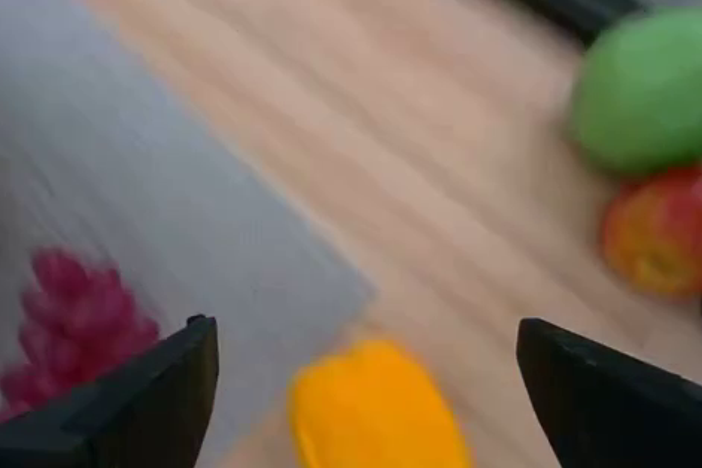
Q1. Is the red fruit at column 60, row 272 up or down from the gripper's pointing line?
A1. down

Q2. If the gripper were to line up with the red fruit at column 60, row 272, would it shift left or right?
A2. left

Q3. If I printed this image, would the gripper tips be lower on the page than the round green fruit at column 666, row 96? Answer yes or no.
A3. yes

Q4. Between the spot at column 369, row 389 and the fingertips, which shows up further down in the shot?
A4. the spot at column 369, row 389

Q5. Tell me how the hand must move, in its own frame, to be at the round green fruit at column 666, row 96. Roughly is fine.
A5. 15 centimetres right, 5 centimetres up and 14 centimetres forward

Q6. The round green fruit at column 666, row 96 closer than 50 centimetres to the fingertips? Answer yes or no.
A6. yes

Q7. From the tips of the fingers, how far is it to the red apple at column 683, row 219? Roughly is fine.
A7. around 19 centimetres

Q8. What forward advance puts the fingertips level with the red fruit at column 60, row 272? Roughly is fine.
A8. around 12 centimetres

